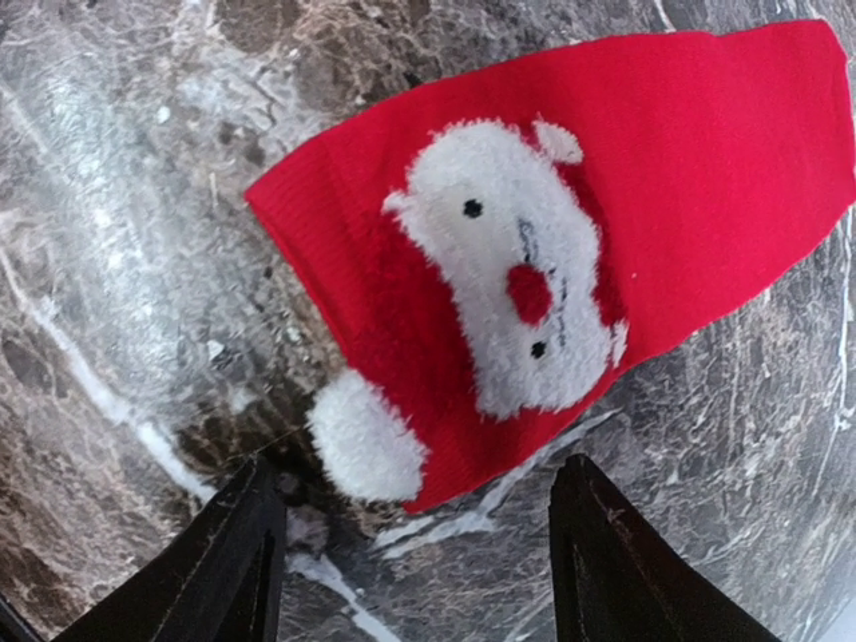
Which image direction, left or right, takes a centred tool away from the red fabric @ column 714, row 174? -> Left.
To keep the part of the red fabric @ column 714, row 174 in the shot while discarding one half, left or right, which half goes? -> Left.
